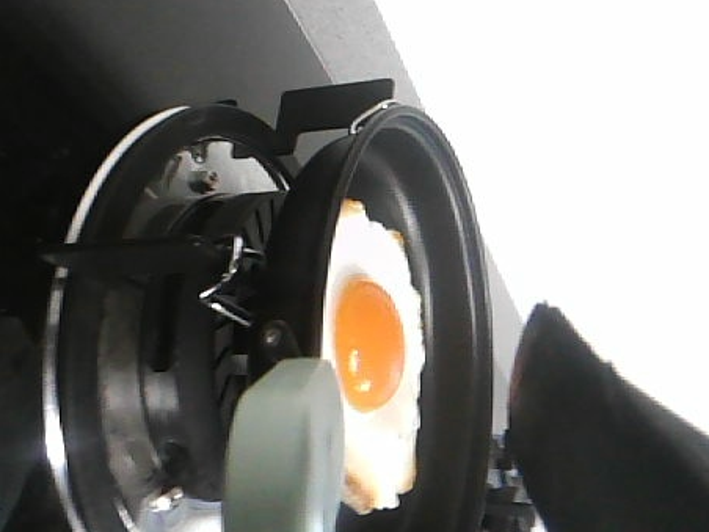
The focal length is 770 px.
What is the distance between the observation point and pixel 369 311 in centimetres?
24.4

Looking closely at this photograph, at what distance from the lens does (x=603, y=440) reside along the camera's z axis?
89mm

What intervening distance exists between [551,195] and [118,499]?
19.99 inches

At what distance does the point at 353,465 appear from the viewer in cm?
24.2

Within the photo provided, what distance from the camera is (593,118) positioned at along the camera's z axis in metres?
0.56

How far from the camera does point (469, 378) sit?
325mm

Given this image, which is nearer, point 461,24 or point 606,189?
point 461,24

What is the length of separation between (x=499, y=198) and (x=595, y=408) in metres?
0.60

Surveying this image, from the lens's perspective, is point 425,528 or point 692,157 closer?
point 425,528

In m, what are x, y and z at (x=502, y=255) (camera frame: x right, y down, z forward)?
(0.145, -0.011, 0.769)

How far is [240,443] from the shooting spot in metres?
0.11

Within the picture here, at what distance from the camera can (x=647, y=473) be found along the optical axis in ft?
0.27

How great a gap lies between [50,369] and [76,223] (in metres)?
0.04

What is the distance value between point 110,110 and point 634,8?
0.34 meters

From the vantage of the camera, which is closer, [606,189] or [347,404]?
[347,404]

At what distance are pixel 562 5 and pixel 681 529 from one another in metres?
0.45

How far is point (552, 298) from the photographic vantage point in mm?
838

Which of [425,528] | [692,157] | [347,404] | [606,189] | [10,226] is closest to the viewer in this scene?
[10,226]

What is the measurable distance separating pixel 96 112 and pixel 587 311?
702 mm

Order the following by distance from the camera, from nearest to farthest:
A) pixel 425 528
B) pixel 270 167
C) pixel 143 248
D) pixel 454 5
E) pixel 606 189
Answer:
1. pixel 143 248
2. pixel 425 528
3. pixel 270 167
4. pixel 454 5
5. pixel 606 189

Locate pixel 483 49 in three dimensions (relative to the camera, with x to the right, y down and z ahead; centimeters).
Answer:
(8.7, -14.5, 51.6)

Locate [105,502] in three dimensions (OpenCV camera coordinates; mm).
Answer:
(-72, 69, 226)

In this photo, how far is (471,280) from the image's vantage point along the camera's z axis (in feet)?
1.06
